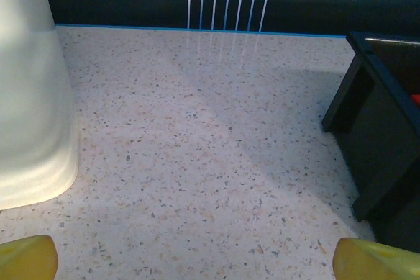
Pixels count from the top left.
remaining fingertip advance to the flanking black bin near <380, 122>?
Answer:
106 mm.
Is the gripper currently to the right of the flanking black bin near <380, 122>, so that it must move left? (yes/no)
Answer:
No.
